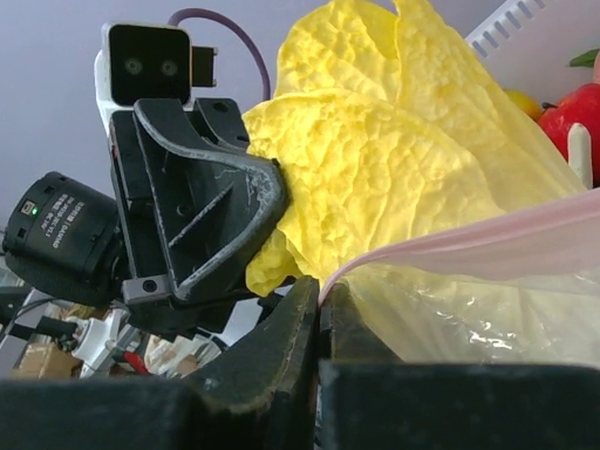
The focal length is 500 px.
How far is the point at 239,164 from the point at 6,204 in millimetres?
649

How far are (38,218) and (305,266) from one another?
7.47 inches

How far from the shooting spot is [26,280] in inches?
11.68

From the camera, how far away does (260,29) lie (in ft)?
2.153

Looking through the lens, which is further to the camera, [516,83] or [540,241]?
[516,83]

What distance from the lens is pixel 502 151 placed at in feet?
0.442

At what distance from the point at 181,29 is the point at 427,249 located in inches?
8.08

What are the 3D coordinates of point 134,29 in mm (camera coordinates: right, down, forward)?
(-83, -99, 262)

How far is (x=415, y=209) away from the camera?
13.4 cm

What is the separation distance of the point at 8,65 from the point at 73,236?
452mm

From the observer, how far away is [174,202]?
22.5cm

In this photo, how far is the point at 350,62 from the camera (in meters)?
0.146

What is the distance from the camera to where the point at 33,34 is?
2.016 ft

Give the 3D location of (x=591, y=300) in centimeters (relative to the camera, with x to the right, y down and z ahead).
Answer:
(7.4, 1.9, 12.2)

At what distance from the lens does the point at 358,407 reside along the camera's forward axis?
32 millimetres

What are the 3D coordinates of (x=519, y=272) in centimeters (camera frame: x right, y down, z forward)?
(5.8, 1.2, 12.7)

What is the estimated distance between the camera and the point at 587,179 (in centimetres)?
33.9

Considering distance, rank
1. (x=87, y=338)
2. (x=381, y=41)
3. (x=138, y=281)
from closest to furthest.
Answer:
(x=381, y=41)
(x=138, y=281)
(x=87, y=338)

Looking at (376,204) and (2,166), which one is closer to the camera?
(376,204)

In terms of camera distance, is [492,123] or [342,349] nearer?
[342,349]

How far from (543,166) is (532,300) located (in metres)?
0.038

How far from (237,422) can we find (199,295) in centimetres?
16.7

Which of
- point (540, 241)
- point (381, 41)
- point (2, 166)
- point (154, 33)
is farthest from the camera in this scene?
point (2, 166)
